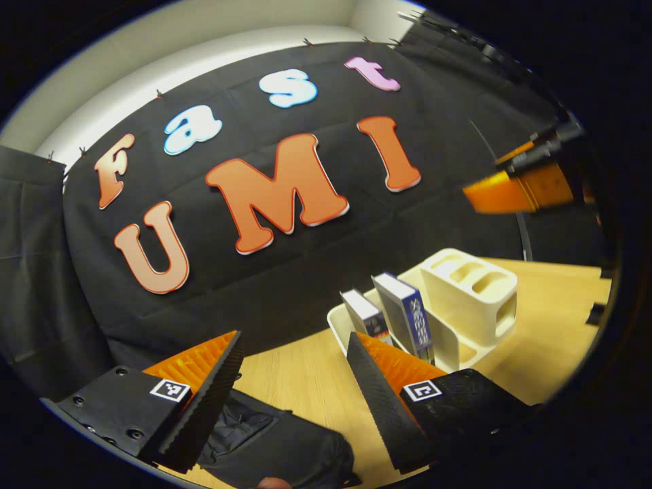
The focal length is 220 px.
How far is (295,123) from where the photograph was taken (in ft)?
2.018

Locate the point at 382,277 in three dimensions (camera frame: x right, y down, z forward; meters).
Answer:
(0.117, 0.076, 0.435)

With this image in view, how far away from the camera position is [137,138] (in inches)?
20.41

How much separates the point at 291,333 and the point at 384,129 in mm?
865

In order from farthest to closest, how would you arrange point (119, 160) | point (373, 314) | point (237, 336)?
point (119, 160) > point (373, 314) > point (237, 336)

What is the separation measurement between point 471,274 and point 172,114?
45.73 inches

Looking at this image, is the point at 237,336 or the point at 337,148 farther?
the point at 337,148

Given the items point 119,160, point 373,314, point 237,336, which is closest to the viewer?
point 237,336

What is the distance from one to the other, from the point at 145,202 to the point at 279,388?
32.63 inches

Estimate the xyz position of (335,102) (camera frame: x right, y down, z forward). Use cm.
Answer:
(5.6, -53.6, 58.4)

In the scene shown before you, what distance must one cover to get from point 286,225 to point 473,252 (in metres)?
0.725

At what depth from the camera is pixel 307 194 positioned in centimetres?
65.8

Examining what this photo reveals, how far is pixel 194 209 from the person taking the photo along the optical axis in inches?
23.82

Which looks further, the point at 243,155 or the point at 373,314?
the point at 243,155

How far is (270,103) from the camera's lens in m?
0.587

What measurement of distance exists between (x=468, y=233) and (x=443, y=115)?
0.494 meters

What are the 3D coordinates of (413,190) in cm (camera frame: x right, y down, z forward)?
(30.0, -20.2, 66.8)

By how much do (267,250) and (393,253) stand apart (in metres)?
0.436

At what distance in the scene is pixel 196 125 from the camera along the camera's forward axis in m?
0.563

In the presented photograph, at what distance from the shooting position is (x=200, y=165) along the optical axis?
23.25 inches

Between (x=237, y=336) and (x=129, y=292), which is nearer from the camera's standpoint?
(x=237, y=336)

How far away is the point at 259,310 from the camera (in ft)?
2.279

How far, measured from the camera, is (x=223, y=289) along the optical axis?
0.659 meters
